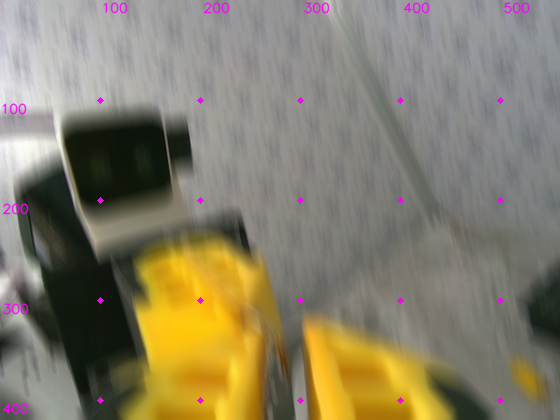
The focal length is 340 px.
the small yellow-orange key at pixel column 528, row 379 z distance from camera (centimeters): 39.8
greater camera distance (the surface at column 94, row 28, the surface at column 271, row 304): surface at column 94, row 28
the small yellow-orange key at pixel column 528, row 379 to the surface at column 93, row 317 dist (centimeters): 47.3
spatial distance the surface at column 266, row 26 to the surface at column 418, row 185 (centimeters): 54.4
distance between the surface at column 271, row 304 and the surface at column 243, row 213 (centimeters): 66.6
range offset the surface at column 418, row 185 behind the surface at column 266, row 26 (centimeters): 12.8
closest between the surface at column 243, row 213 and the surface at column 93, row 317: surface at column 93, row 317
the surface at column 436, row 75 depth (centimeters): 68.0
